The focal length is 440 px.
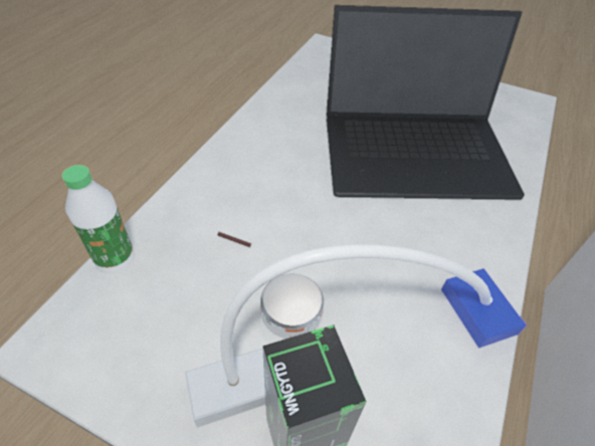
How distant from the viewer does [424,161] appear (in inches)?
31.85

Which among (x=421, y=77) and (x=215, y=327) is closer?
(x=215, y=327)

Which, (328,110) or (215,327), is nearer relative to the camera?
(215,327)

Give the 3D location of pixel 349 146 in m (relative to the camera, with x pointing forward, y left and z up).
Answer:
(0.828, -0.098, 0.145)

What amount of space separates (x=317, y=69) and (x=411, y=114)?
26.7cm

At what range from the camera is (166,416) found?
515 millimetres

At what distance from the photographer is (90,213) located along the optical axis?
54.8 cm

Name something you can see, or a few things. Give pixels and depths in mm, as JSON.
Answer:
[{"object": "box", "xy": [311, 396], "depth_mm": 341}, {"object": "bottle", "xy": [97, 221], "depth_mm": 558}, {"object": "laptop", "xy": [418, 102], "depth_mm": 877}, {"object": "can", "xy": [291, 304], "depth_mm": 577}]

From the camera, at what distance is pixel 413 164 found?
0.802 meters

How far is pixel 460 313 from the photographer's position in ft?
1.980

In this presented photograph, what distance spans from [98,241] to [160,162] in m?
1.211

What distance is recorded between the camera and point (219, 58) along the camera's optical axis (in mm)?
2260

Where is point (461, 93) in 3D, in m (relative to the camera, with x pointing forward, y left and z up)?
(0.868, -0.325, 0.255)

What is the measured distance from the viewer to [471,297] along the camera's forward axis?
59.8cm

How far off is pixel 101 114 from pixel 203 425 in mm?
1749

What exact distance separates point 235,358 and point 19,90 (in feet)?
6.724

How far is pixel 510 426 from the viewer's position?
113.0cm
